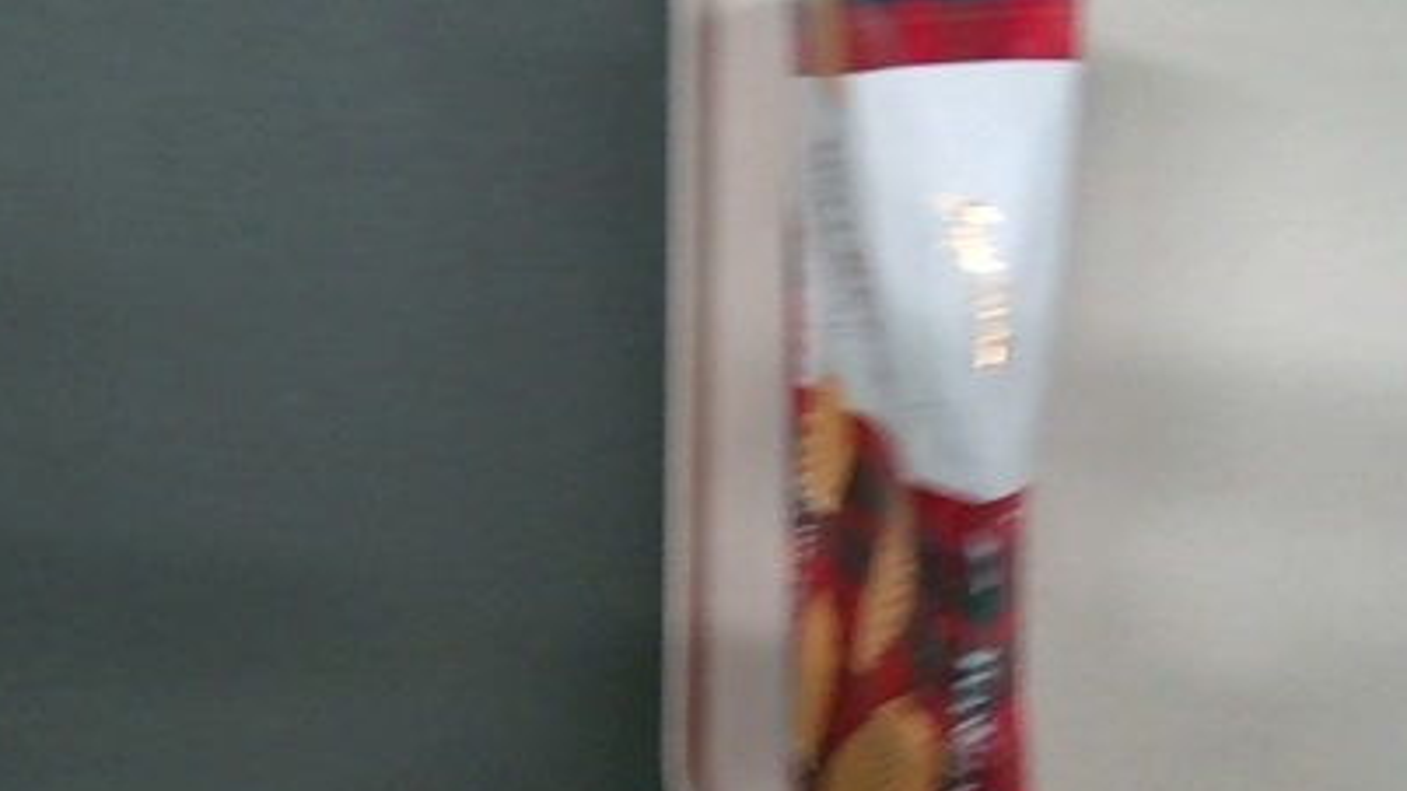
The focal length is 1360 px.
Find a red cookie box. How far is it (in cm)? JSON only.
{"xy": [922, 474], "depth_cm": 20.1}
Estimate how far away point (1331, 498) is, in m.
0.339
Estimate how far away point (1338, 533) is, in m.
0.341
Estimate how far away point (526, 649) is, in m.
0.361
